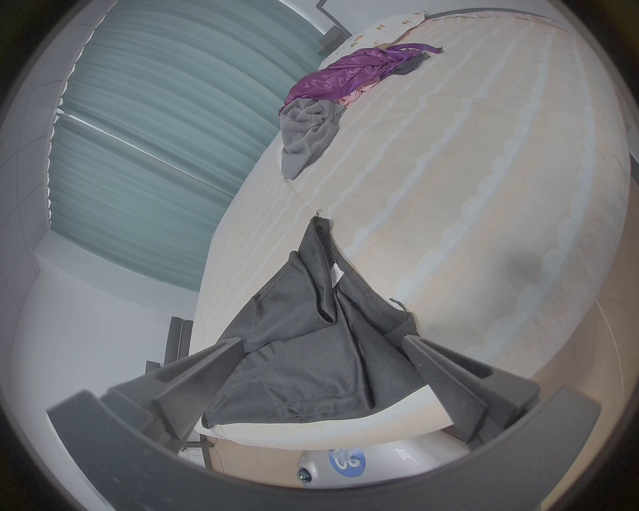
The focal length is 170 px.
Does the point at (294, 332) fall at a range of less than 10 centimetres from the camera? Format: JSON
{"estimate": false}
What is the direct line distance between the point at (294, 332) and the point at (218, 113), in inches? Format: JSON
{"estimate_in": 67.0}
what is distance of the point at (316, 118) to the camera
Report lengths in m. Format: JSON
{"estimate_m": 0.317}
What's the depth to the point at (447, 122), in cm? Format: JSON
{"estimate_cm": 14.7}
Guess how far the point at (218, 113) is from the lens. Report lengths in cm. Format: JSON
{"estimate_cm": 102.7}
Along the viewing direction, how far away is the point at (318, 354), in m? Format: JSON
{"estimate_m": 0.162}
